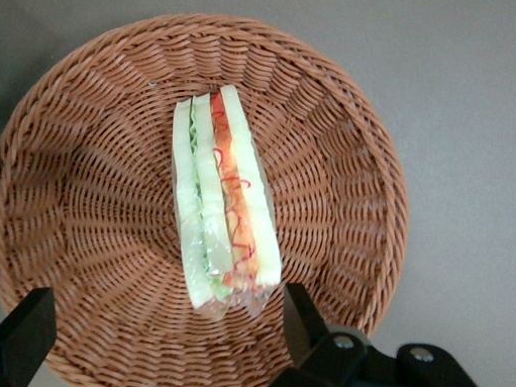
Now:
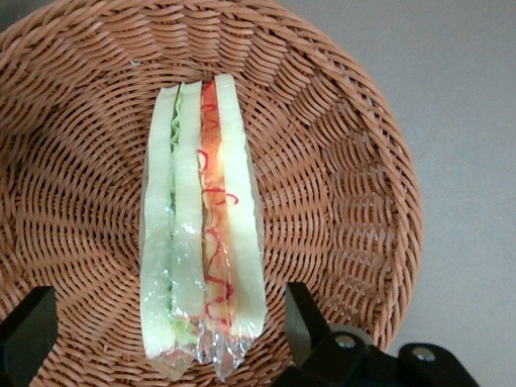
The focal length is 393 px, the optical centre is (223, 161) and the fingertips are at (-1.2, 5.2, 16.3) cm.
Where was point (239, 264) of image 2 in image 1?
[257, 231]
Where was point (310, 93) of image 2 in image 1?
[300, 93]
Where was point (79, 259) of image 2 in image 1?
[121, 254]
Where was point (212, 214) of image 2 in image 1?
[231, 197]
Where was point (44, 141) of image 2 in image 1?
[84, 158]
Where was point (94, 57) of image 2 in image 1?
[119, 83]
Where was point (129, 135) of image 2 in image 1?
[154, 145]
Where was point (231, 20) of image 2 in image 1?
[229, 41]
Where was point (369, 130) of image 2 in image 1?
[352, 118]
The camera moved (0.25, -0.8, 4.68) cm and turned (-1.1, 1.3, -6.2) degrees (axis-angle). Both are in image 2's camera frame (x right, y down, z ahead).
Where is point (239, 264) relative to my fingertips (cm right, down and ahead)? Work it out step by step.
Match in image 1: (257, 231)
Lens distortion: small
Corrected for the turn = (257, 231) rotated by (1.1, -1.3, 6.2) degrees = (241, 226)
Shift in y = 226 − 264 = -38 px
Pixels from centre = 226 − 161 = 65 px
Depth = (focal length × move down − pixels from centre × move ahead) / shift = (393 × (-0.8) − 65 × 4.68) / (-38) = (-314.4 − 304.2) / (-38) = -618.6 / (-38) = 16.3 cm
Right of the camera = (x − centre x) × depth / focal length = (239 − 223) × 16.3 / 393 = 0.7 cm
Down from the camera = (y − centre y) × depth / focal length = (264 − 161) × 16.3 / 393 = 4.3 cm
Offset = (right, down, depth) − fingertips = (0.7, 4.3, 16.3) − (-1.2, 5.2, 16.3) = (1.9, -0.9, 0.0) cm
Between the fingers? yes
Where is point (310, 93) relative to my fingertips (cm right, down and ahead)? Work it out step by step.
Match in image 1: (300, 93)
Lens distortion: small, but the parallax is too slight for a reliable depth
Depth by eye ≈ 23.1 cm
Right of the camera = (x − centre x) × depth / focal length = (310 − 223) × 23.1 / 393 = 5.1 cm
Down from the camera = (y − centre y) × depth / focal length = (93 − 161) × 23.1 / 393 = -4.0 cm
Offset = (right, down, depth) − fingertips = (5.1, -4.0, 23.1) − (-1.2, 5.2, 16.3) = (6.3, -9.2, 6.8) cm
Between the fingers? no
